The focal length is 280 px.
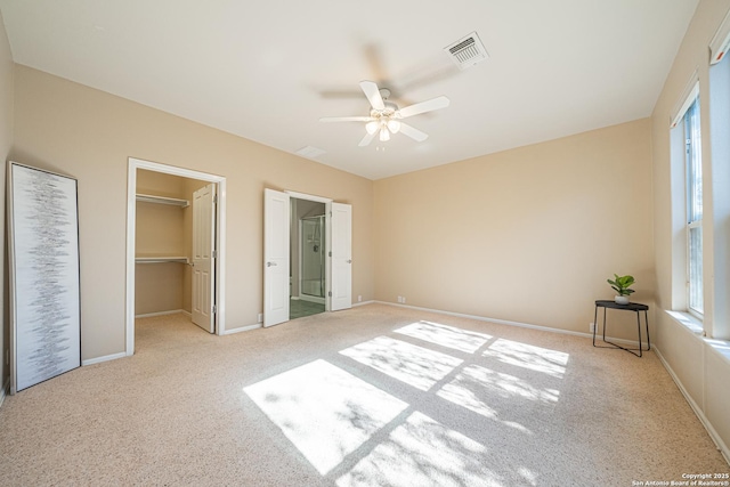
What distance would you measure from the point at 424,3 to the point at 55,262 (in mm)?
3688

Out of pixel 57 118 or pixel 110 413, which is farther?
pixel 57 118

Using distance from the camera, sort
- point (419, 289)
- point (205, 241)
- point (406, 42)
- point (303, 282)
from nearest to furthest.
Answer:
point (406, 42), point (205, 241), point (419, 289), point (303, 282)

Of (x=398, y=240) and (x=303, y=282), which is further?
(x=303, y=282)

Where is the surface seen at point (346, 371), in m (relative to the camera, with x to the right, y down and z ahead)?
(-0.18, 1.23, 2.68)

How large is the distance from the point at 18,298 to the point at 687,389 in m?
5.30

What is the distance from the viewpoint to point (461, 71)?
256 cm

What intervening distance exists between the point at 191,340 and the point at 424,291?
3877 millimetres

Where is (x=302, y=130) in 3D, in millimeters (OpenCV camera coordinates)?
(-848, -1540, 3816)

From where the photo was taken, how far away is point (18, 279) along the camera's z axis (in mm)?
2246

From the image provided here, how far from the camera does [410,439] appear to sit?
5.61 ft

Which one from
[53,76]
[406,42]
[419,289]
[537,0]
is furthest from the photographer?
[419,289]

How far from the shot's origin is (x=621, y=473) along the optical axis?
1437 mm

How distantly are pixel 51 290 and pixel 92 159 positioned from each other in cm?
133

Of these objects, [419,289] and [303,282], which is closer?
[419,289]

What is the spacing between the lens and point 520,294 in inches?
169

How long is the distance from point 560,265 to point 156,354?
523cm

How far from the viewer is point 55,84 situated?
2.66m

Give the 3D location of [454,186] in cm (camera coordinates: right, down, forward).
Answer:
(162, -103, 505)

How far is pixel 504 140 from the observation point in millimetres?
4109

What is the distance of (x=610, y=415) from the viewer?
1.95 meters

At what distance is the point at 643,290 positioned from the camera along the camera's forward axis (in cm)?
342

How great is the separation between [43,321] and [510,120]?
5.19 m
